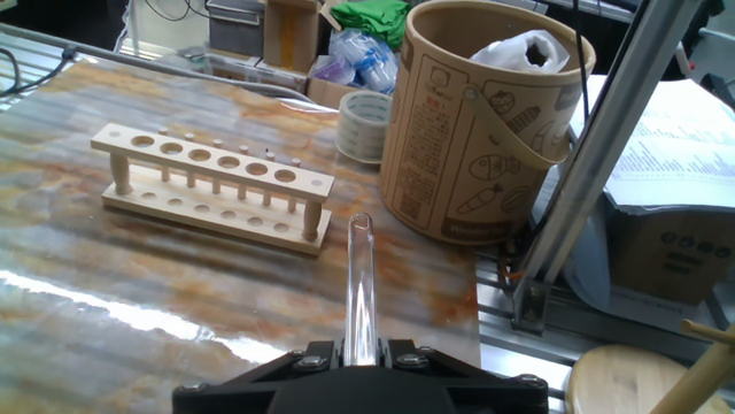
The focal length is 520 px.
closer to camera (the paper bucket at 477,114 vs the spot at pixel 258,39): the paper bucket at 477,114
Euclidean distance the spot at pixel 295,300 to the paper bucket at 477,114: 25.0 centimeters
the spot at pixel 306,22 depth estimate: 196.0 centimeters
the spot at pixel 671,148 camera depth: 57.1 centimeters
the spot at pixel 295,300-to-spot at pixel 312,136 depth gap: 23.8 centimeters
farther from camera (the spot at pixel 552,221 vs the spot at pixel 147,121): the spot at pixel 147,121
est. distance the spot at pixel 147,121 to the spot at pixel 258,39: 147.1 centimeters
